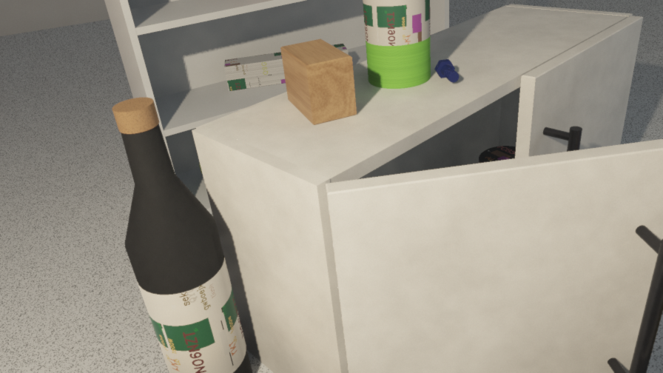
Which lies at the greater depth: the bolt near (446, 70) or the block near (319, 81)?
The bolt
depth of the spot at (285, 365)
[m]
Around 0.520 meters
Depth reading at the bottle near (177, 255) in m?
Around 0.426 meters
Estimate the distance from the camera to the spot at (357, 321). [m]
Around 0.400 meters
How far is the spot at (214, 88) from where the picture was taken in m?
Around 0.897 meters
